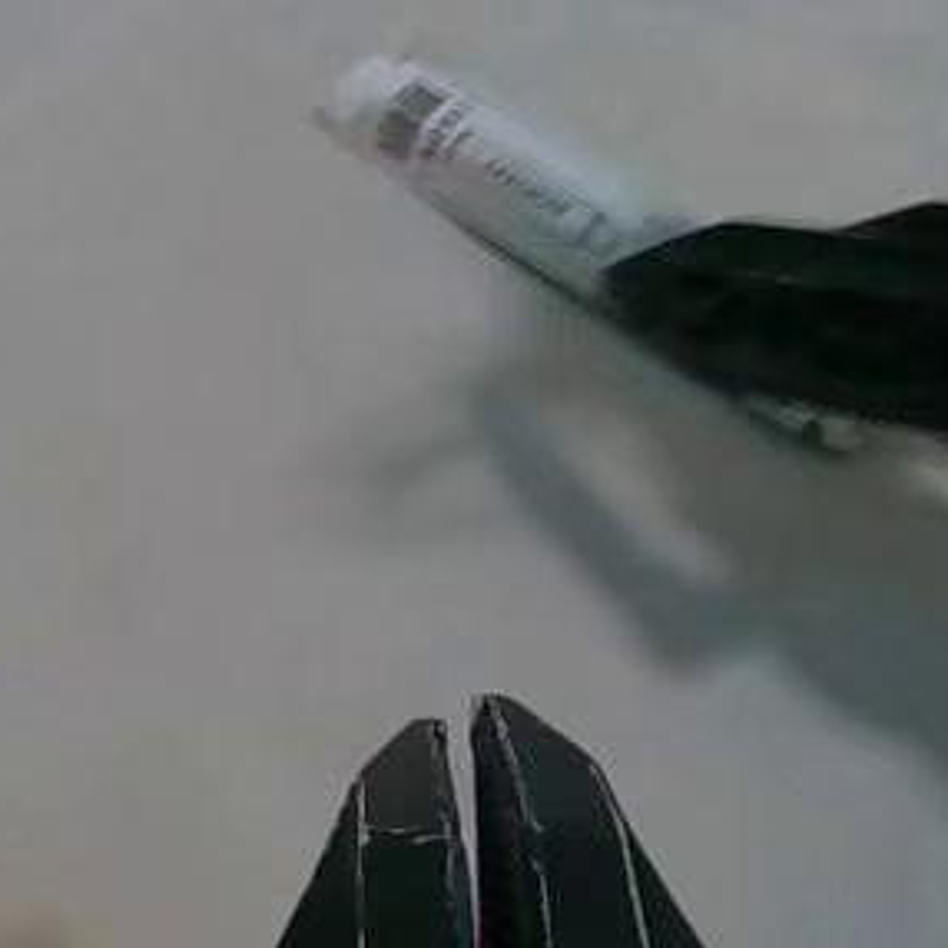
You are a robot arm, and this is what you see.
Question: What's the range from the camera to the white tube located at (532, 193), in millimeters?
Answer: About 280 mm

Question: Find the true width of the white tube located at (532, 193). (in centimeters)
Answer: About 2.6 cm

